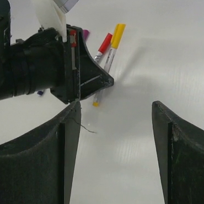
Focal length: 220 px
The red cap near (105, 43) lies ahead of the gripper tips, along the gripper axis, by twenty-two centimetres.
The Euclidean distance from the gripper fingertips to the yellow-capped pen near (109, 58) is twenty-four centimetres.
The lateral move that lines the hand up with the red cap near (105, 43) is two centimetres left.
